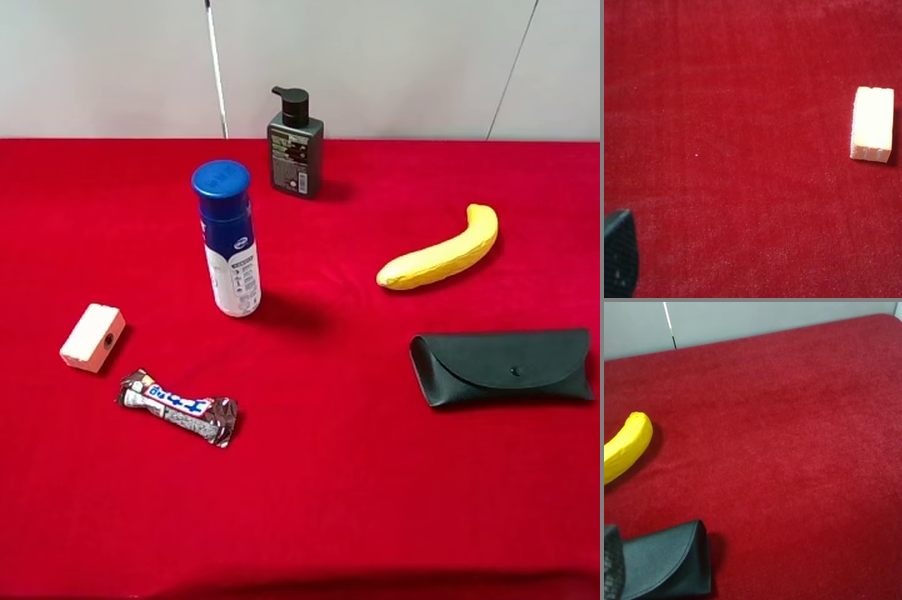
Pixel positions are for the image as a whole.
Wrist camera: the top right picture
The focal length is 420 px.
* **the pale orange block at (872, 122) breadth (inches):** 1.4
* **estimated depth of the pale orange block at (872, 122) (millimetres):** 383
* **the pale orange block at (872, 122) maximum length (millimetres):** 70
